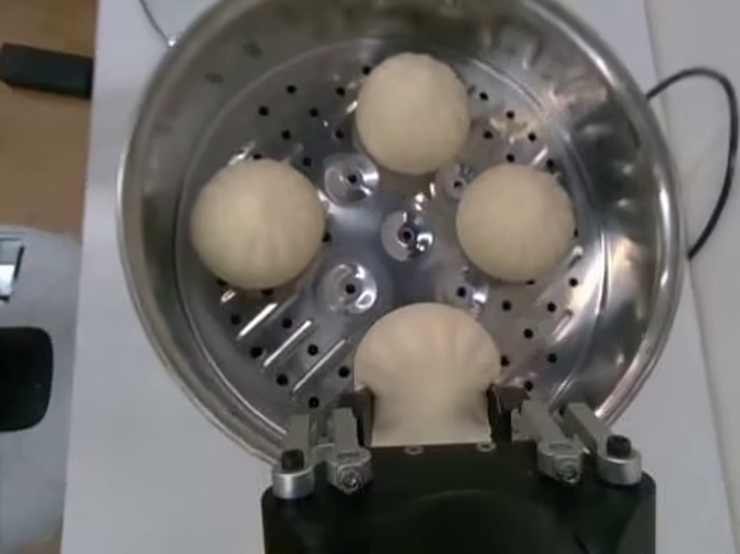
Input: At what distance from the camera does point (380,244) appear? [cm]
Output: Estimated at 31.6 cm.
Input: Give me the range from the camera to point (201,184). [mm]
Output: 315 mm or so.
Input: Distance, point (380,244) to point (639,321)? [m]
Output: About 0.157 m.
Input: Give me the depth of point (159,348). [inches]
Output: Estimated at 8.7 in.
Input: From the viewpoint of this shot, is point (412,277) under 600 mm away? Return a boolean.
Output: True
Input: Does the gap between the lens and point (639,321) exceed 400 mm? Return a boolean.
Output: False
